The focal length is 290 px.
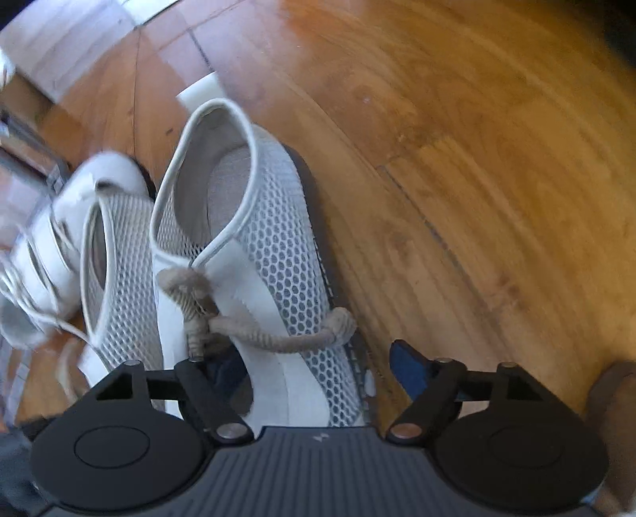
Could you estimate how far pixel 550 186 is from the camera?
15.9 centimetres

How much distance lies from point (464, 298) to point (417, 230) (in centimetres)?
5.1

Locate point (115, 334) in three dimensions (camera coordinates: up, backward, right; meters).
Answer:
(-0.033, -0.131, -0.109)

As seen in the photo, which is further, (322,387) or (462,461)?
(322,387)

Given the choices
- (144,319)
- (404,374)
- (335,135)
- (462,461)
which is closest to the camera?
(462,461)

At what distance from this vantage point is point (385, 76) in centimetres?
22.3

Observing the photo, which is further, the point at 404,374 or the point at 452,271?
the point at 452,271

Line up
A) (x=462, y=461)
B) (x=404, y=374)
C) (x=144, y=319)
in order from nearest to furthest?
(x=462, y=461)
(x=404, y=374)
(x=144, y=319)

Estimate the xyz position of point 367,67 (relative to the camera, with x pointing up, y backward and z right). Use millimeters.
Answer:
(198, -232, 48)

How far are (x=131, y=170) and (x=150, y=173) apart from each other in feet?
0.225

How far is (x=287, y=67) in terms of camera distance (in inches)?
10.23

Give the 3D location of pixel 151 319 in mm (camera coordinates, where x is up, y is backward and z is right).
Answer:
(-26, -146, -94)

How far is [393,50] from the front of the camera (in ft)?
0.769

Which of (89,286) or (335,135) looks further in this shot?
(335,135)

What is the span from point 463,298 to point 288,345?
0.106 meters

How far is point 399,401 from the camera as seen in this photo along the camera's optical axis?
0.150 m

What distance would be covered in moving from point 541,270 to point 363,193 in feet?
0.425

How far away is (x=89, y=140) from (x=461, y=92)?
539 mm

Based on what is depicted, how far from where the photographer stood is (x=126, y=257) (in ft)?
0.462

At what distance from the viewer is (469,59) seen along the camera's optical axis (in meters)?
0.210

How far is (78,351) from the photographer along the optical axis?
0.219 meters

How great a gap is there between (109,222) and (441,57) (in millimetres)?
316

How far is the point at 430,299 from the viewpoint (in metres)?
0.162
